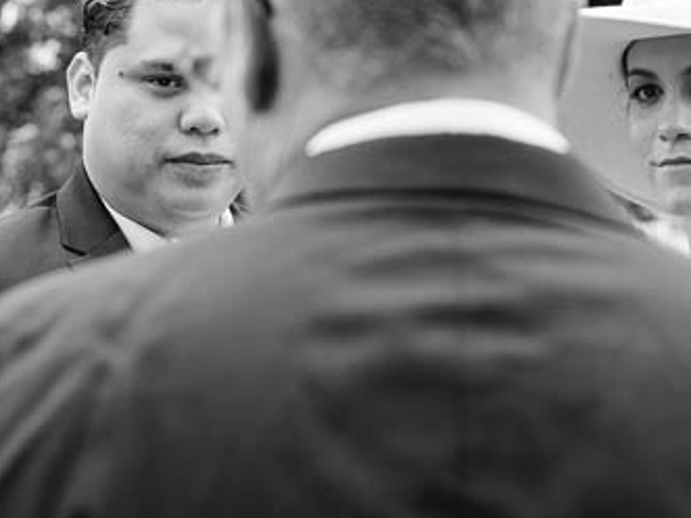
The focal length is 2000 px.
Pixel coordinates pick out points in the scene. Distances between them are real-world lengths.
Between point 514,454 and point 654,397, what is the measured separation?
0.14 metres

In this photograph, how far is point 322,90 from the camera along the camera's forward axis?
1.90 m

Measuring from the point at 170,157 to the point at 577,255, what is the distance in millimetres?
2571

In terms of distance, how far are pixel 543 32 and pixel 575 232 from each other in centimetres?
19

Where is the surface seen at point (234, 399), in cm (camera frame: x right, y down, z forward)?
(-10, 12, 176)

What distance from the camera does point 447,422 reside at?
68.6 inches

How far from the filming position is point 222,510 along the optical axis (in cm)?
174

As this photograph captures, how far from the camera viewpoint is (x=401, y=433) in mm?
1744

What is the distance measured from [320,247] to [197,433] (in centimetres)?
21

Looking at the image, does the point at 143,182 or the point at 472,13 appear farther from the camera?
the point at 143,182

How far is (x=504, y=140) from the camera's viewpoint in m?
1.87

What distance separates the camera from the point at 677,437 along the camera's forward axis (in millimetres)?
1758

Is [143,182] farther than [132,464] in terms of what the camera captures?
Yes

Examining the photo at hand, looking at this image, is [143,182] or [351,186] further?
[143,182]

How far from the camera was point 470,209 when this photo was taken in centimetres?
187

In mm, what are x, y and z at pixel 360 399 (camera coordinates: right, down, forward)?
(13, 123, 1748)

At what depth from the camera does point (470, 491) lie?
5.66 feet

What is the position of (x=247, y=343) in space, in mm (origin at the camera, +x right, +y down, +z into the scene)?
(-87, 75, 1770)

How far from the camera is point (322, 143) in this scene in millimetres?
1892

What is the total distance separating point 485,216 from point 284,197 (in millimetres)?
191

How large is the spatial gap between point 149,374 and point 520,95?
448 mm
